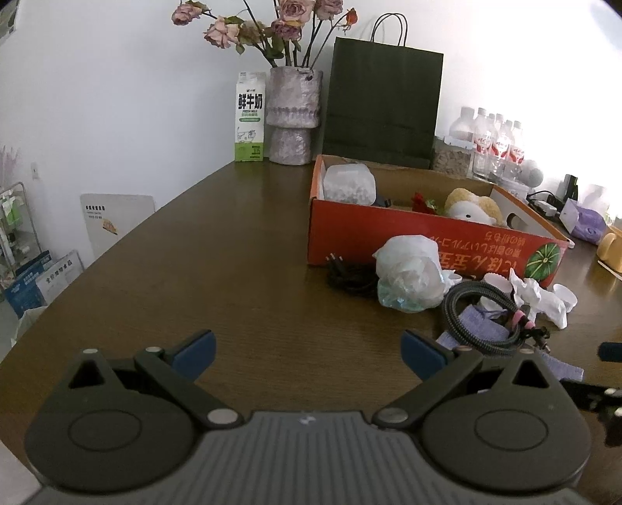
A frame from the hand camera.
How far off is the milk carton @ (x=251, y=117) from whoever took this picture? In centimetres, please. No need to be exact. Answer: 64 centimetres or so.
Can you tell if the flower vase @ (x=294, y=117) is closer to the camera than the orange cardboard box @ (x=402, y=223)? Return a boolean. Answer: False
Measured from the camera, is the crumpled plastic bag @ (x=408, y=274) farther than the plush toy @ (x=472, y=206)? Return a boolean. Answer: False
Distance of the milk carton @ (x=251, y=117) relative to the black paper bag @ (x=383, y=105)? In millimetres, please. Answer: Close to 316 millimetres.
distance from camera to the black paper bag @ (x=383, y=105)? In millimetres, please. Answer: Its depth is about 575 millimetres.
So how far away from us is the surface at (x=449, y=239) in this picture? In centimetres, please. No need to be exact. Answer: 27 centimetres.
